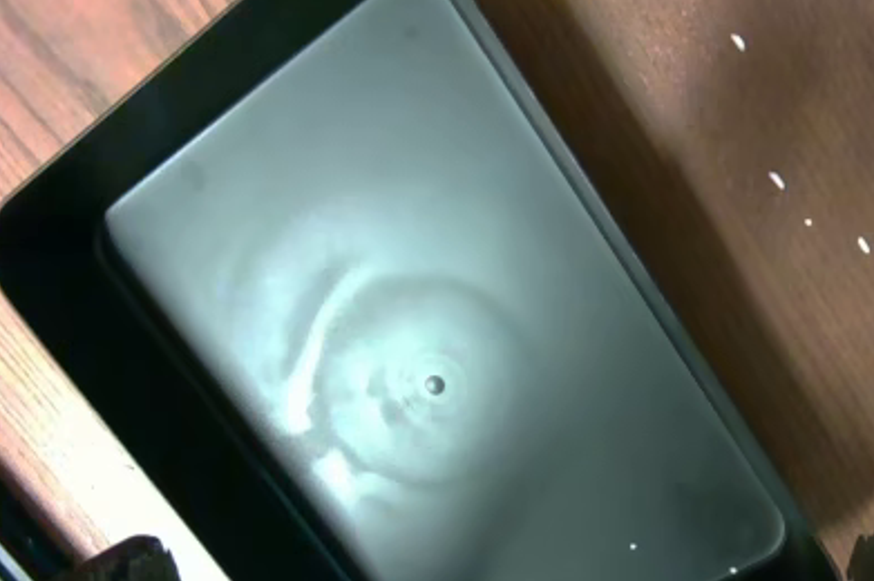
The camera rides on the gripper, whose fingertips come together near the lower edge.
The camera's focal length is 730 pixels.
Operator: Tell me whether the black tray seen at (327, 282) is left or right of the end effector.
Robot: left
Operator: How far in the gripper's pointing direction does the black tray seen at (327, 282) lie beyond the fingertips (centimetres)?
Robot: 17.7
